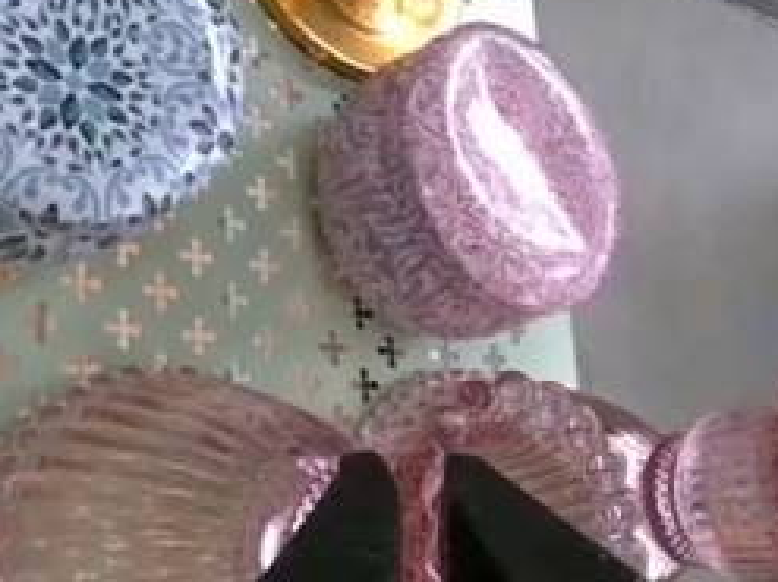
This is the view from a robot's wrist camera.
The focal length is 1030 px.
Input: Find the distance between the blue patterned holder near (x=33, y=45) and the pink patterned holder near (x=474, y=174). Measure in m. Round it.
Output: 0.09 m
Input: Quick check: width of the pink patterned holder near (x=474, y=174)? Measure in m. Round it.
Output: 0.06 m
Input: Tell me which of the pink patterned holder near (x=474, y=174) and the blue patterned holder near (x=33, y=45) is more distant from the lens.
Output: the pink patterned holder
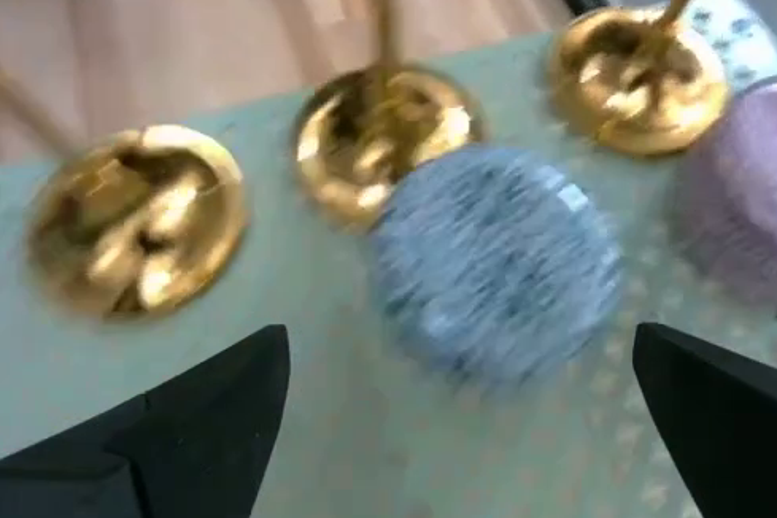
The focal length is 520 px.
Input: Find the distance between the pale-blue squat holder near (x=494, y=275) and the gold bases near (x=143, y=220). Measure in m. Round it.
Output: 0.11 m
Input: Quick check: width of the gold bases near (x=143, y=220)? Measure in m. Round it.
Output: 0.07 m
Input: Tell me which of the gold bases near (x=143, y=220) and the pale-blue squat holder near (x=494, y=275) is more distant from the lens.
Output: the gold bases
